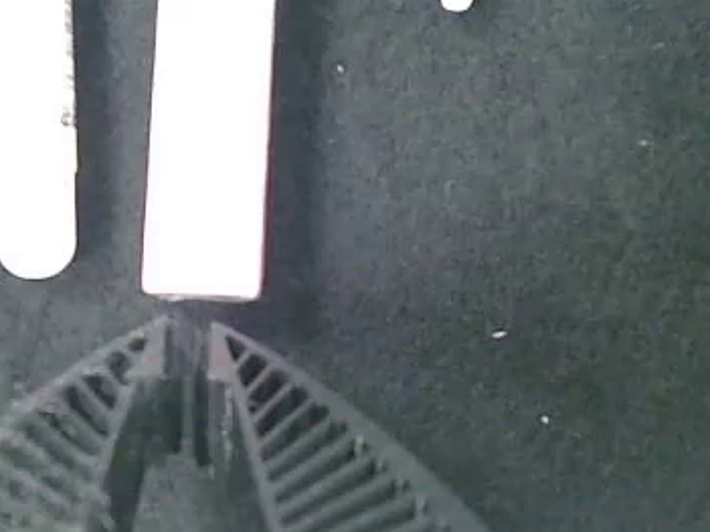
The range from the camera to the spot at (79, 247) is 14 cm.
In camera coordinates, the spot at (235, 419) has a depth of 11 cm.
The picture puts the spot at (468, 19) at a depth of 14 cm.
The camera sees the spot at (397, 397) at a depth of 14 cm.
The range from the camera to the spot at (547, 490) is 15 cm.
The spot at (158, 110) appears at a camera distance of 12 cm.
